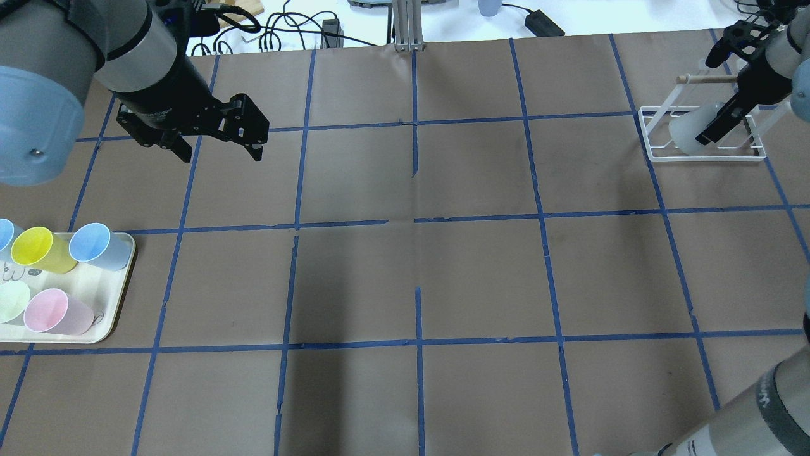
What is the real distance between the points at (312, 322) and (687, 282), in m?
0.688
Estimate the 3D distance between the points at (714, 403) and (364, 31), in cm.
114.3
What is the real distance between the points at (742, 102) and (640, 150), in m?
0.241
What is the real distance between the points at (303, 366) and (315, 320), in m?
0.081
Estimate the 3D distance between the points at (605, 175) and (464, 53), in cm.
43.5
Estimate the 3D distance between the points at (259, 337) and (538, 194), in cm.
60.4
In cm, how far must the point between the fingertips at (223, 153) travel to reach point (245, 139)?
7.4
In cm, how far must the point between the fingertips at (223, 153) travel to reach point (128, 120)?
11.2
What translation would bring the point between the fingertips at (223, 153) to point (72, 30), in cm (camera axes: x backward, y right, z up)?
28.0, 2.1, 3.1
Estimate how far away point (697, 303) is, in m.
0.792
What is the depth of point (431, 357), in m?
0.771
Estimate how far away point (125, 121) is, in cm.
47.0
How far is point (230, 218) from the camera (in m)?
0.908
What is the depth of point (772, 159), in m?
0.901
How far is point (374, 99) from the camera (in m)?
1.018
